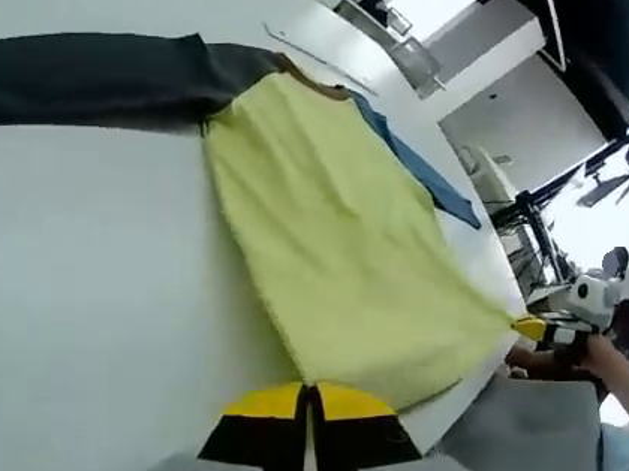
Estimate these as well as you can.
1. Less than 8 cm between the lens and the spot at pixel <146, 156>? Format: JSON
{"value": false}
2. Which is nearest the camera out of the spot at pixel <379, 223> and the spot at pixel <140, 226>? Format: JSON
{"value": "spot at pixel <140, 226>"}
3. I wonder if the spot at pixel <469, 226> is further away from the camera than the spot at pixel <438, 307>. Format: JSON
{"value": true}
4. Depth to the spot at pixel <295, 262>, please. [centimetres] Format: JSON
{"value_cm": 21.6}
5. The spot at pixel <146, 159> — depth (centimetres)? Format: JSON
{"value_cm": 17.4}
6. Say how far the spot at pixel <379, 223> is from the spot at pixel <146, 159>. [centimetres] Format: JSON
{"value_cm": 22.8}
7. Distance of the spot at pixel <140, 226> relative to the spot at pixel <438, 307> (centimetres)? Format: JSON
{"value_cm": 29.1}
